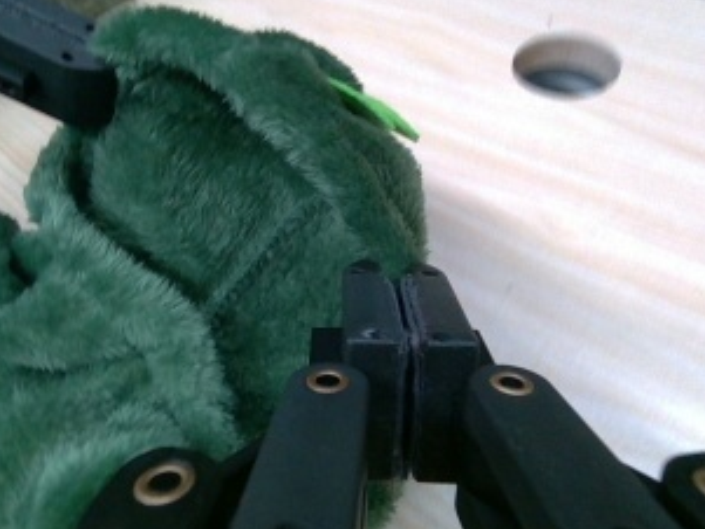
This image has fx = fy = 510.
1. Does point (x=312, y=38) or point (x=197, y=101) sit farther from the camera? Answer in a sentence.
It's point (x=312, y=38).
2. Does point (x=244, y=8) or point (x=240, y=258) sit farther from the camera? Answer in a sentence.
It's point (x=244, y=8).
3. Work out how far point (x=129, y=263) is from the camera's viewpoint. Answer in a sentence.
Its depth is about 0.116 metres.
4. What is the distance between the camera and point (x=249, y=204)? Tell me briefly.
Roughly 0.110 metres from the viewpoint.
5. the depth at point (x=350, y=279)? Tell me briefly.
0.093 metres or so.
